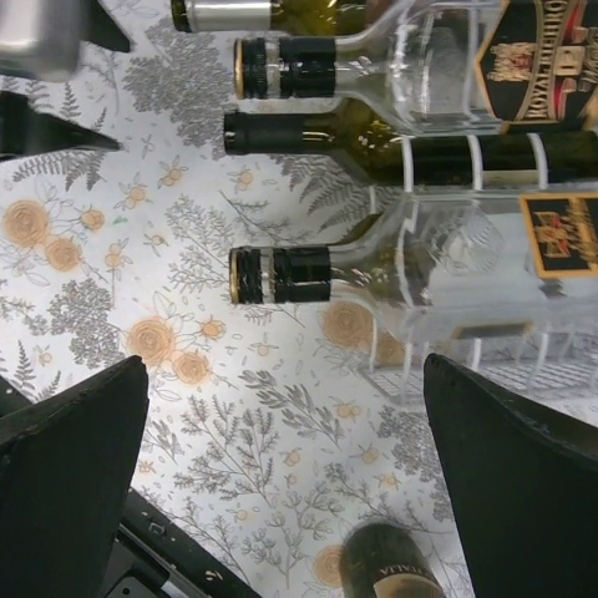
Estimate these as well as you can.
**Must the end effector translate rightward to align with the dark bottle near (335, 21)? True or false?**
true

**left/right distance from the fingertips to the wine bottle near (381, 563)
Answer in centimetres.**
7.3 centimetres right to line up with the wine bottle near (381, 563).

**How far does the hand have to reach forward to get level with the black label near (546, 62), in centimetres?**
About 15.1 centimetres along the axis.

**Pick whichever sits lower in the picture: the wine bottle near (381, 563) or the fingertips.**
The wine bottle near (381, 563) is lower in the picture.

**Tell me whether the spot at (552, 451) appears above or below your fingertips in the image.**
In the image, the spot at (552, 451) is below the fingertips.

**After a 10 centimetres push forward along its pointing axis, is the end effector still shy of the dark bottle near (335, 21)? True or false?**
true

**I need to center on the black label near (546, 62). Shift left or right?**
The black label near (546, 62)? right.

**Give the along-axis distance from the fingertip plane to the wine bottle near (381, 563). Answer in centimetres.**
Roughly 0.5 centimetres.

